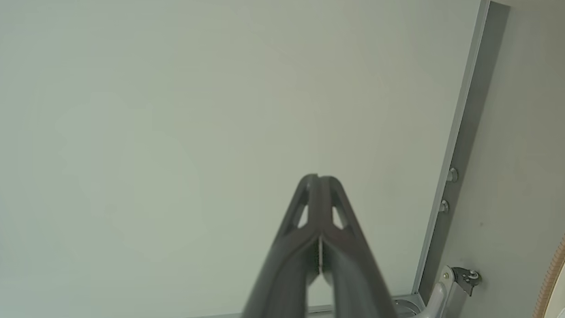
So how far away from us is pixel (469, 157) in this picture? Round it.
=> Depth: 81 cm.
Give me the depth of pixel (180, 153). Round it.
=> I'd say 74 cm.
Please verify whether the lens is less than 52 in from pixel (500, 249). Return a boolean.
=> True
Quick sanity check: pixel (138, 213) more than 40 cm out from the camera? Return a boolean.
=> True
